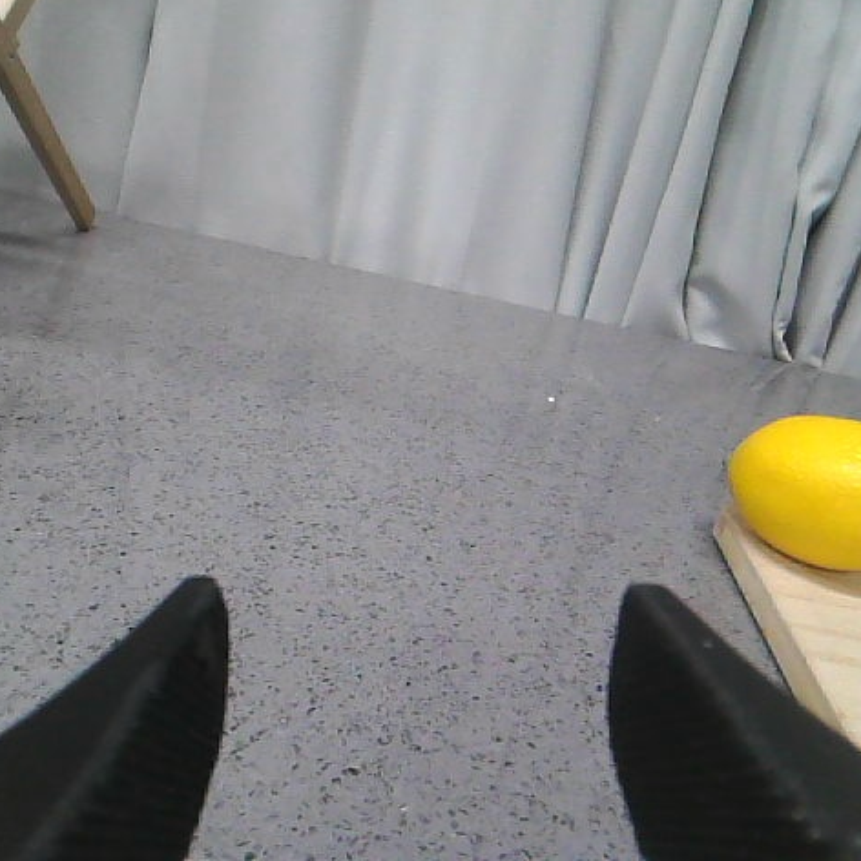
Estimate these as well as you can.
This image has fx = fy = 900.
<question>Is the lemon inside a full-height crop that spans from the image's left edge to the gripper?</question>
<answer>no</answer>
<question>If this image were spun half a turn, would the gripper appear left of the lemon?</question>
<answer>no</answer>
